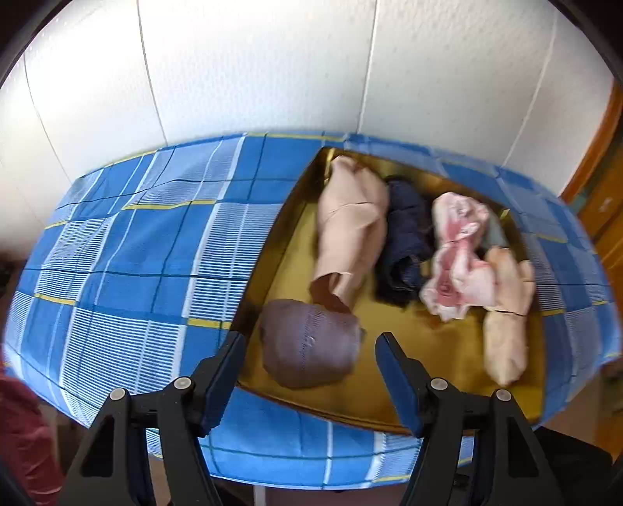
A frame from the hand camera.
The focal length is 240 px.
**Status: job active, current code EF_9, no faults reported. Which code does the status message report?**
EF_9

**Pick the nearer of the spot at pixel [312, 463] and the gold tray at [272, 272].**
The spot at pixel [312, 463].

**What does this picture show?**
A gripper reaches toward a gold-coloured tray of rolled and bundled fabric items on a surface covered with a blue checked cloth.

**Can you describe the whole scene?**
A gold-coloured tray holding several bundled fabric items in pink, dark blue, purplish grey and beige tones sits on a blue, white and yellow checked cloth. Behind it is a pale panelled surface, with orange-brown wood at the right. Black gripper parts with blue pads extend in from the bottom edge.

